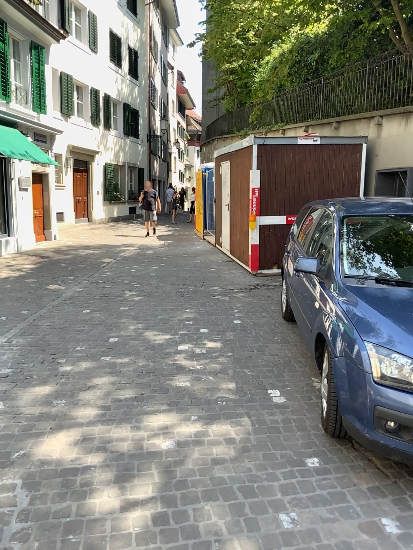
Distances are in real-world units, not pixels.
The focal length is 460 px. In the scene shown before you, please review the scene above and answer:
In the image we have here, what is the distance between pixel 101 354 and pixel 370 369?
2781mm

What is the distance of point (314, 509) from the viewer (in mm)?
2254

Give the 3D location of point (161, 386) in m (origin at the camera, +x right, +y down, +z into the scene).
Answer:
(-0.37, 0.91, 3.66)

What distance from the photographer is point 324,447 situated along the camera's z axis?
2.77m

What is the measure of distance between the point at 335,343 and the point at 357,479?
73cm

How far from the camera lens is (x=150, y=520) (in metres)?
2.17

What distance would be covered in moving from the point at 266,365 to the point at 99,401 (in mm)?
1511

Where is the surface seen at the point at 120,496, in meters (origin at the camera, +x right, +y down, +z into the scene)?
(-0.44, 1.14, 2.33)

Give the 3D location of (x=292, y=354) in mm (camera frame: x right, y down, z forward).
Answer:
(810, 772, 4355)

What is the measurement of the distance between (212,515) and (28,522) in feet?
2.87

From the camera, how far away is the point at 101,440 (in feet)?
9.34

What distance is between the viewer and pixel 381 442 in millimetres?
2350

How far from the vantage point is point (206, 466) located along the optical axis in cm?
258

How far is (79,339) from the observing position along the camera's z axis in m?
4.86

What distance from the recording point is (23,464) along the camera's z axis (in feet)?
8.60

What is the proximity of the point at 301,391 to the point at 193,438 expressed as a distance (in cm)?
107

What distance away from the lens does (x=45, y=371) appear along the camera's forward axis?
157 inches
